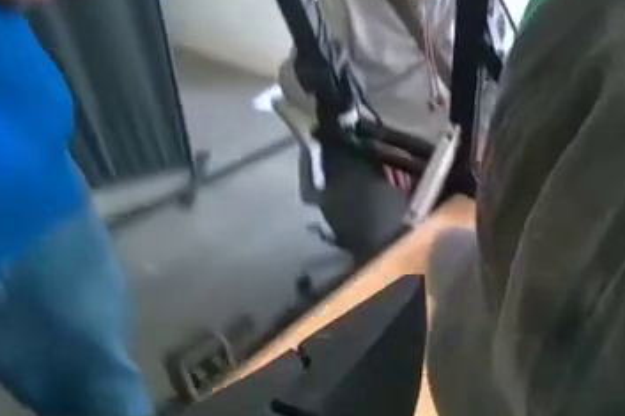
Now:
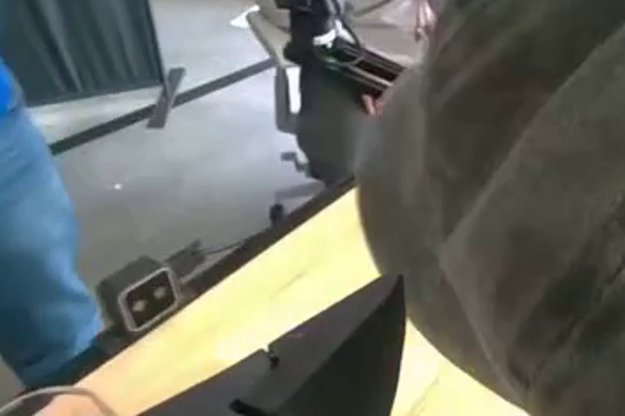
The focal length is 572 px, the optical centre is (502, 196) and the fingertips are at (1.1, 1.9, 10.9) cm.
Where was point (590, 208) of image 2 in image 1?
[575, 260]
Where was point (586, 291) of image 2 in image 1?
[574, 328]
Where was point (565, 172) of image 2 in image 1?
[557, 236]
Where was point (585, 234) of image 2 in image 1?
[571, 282]
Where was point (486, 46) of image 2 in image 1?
[514, 160]
